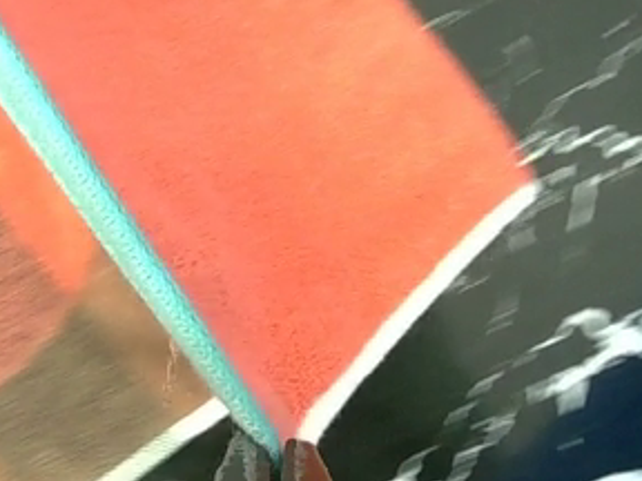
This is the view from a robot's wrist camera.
### Distance of the spot at (495,217) from camera < 20 inches?
yes

### What's the range from the camera to the spot at (391,34)? Round it. Reply in plain English.
The distance between the lens and the spot at (391,34) is 12 inches.

### Could you work out the distance between the spot at (141,14) and the spot at (391,34)? Round it. Reply in plain English.
As the crow flies, the spot at (141,14) to the spot at (391,34) is 3 inches.

### Is the spot at (473,328) nearer than 18 inches to the camera or not?
yes

### Give me the range from the camera to the spot at (18,210). Round it. Reply in plain English.
The spot at (18,210) sits 10 inches from the camera.

